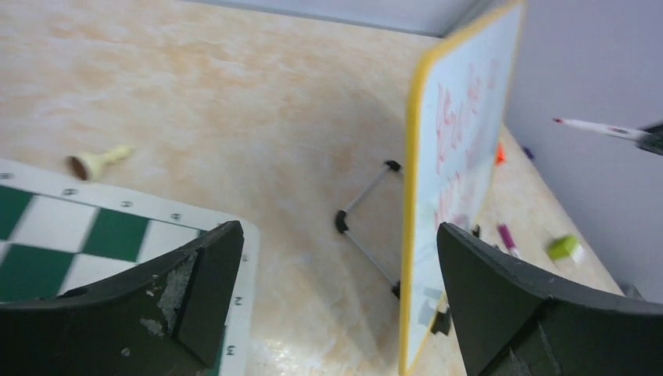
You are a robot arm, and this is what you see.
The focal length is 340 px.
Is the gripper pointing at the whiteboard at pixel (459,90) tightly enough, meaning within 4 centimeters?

no

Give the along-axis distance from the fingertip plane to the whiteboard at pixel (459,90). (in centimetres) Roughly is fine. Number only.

10

